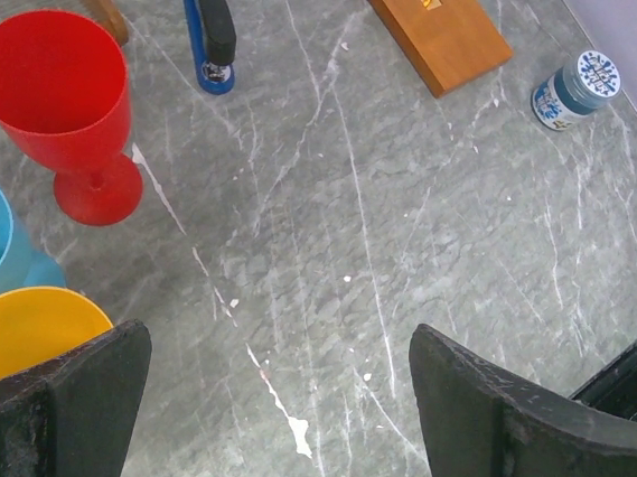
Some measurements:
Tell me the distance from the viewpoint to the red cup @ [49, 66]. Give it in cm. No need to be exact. 32 centimeters
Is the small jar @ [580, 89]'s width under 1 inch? no
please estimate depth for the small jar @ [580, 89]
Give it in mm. 526 millimeters
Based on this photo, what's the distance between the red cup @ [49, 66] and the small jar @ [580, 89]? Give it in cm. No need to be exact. 52 centimeters
